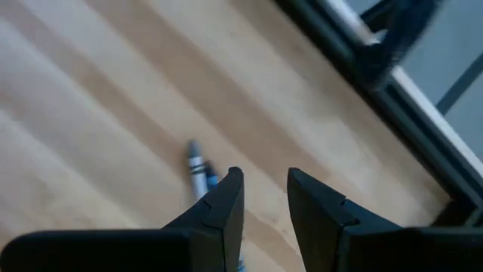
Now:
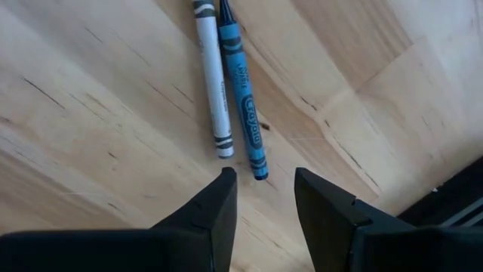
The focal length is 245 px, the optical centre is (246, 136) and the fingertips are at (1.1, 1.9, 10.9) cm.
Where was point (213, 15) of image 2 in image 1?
[203, 172]
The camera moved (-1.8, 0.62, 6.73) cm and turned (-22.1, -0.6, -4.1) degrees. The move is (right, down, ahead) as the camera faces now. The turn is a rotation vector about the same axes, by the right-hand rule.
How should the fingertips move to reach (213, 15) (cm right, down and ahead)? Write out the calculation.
Match in image 1: (203, 172)
Lens distortion: small
With the camera's turn undone = (203, 172) rotated by (22.1, 0.6, 4.1) degrees = (206, 73)
Parallax in y = 73 - 15 = 58 px
Pixels from centre = 73 - 136 = -63 px
Depth = (focal length * move down - pixels from centre * move ahead) / parallax = (245 * 0.62 - (-63) * 6.73) / 58 = (151.9 - (-423.99)) / 58 = 575.89 / 58 = 9.9 cm
Right of the camera = (x - centre x) * depth / focal length = (213 - 246) * 9.9 / 245 = -1.3 cm
Down from the camera = (y - centre y) * depth / focal length = (15 - 136) * 9.9 / 245 = -4.9 cm
From the fingertips = (right, down, depth) - fingertips = (-1.3, -4.9, 9.9) - (1.1, 1.9, 10.9) = (-2.4, -6.8, -1.0) cm
Is that point where the fingertips would close? no
